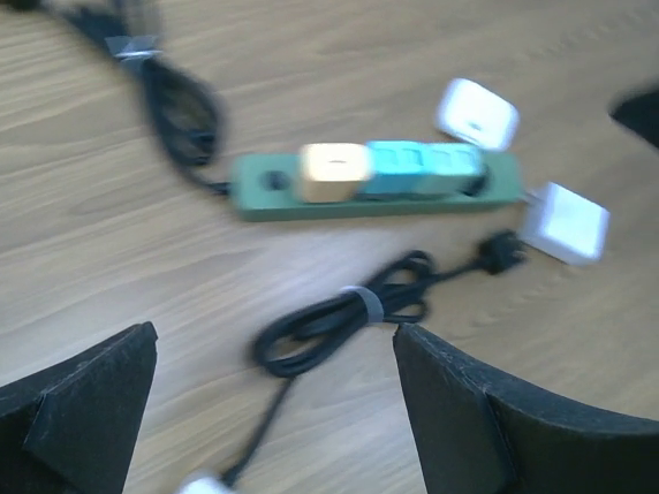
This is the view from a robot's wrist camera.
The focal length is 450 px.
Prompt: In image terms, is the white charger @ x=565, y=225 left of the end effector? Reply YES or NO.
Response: NO

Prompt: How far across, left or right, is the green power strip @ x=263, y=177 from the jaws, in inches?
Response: left by 0.7 in

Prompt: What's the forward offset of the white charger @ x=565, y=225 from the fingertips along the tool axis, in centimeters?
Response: 20.4 cm

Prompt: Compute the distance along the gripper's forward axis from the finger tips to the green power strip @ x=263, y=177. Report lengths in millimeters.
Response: 199 mm

